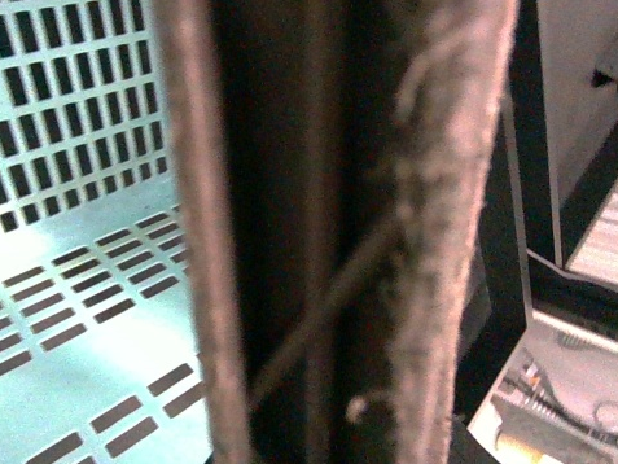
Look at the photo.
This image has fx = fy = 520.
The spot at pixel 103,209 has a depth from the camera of three hundred twenty-five millimetres.
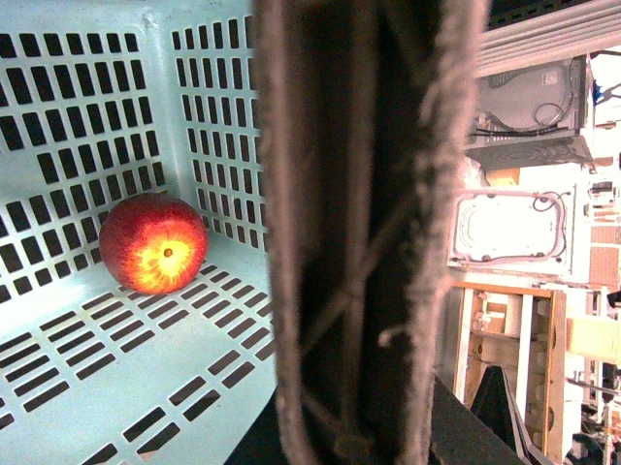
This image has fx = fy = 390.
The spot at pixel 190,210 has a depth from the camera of two hundred ninety-eight millimetres.
